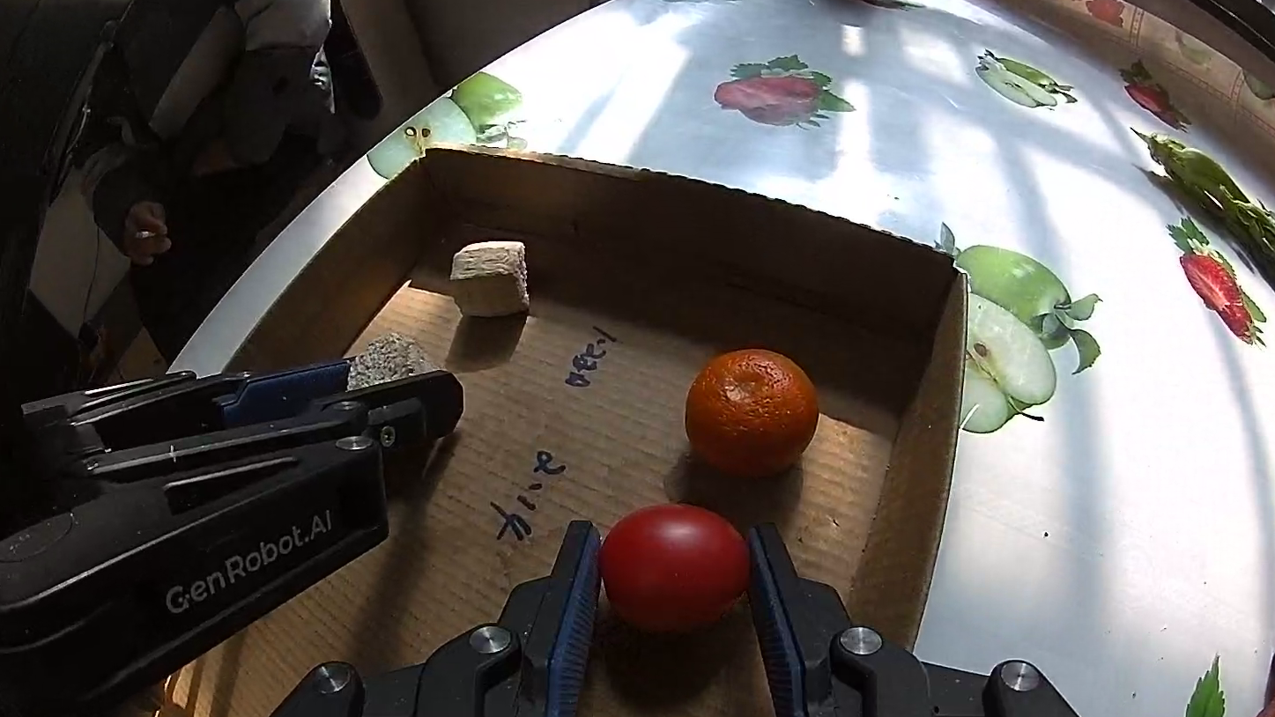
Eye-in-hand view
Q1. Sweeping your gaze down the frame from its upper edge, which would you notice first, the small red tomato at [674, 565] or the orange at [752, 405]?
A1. The orange.

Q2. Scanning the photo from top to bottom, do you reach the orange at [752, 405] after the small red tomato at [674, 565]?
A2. No.

